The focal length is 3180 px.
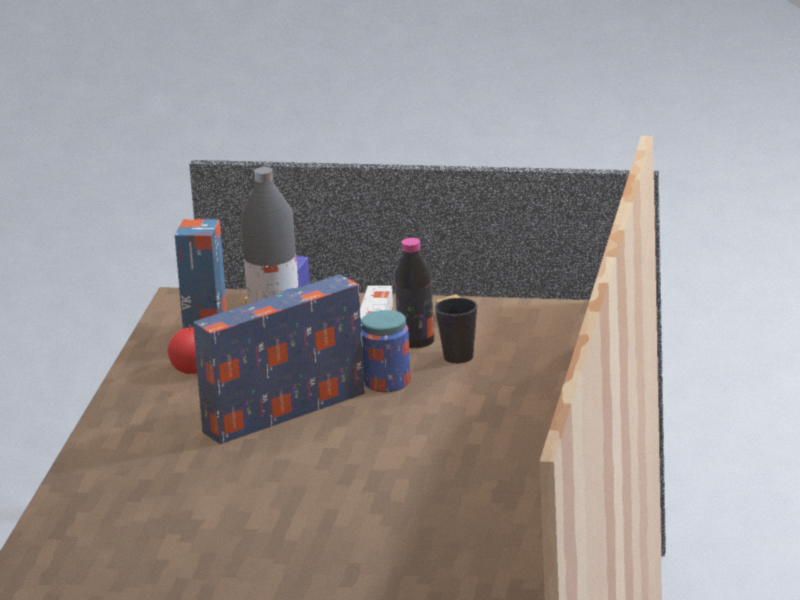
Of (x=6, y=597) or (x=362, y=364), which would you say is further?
(x=362, y=364)

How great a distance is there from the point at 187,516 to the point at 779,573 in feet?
4.976

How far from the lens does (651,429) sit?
18.074 ft

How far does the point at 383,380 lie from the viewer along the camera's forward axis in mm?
5226

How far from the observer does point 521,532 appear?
15.705 feet

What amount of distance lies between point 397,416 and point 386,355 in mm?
110

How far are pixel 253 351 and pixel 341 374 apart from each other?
18.6 cm

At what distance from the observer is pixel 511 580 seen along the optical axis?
4657mm

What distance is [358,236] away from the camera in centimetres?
589.3

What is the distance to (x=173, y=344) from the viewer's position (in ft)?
17.425

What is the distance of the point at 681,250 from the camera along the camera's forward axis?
289.40 inches

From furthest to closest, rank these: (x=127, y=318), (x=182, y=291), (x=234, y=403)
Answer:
1. (x=127, y=318)
2. (x=182, y=291)
3. (x=234, y=403)

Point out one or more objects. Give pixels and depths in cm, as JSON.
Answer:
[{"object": "box", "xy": [279, 358], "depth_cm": 511.3}, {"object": "jar", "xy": [385, 351], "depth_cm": 520.3}]

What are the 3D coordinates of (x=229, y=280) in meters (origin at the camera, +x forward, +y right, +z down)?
(5.981, -0.320, -0.037)

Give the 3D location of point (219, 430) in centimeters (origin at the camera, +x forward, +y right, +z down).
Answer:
(509.0, -28.9, 20.9)

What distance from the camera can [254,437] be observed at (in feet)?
16.791

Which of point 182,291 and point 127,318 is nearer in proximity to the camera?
point 182,291

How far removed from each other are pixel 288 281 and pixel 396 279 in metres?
0.184
